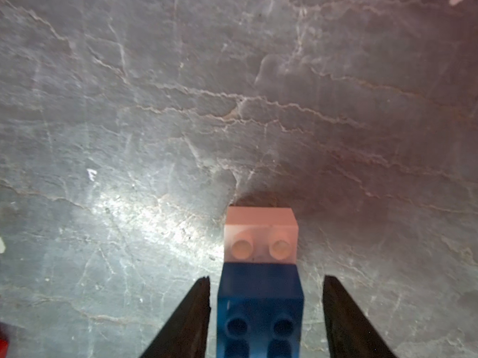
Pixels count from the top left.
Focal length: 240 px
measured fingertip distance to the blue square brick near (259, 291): 6 millimetres
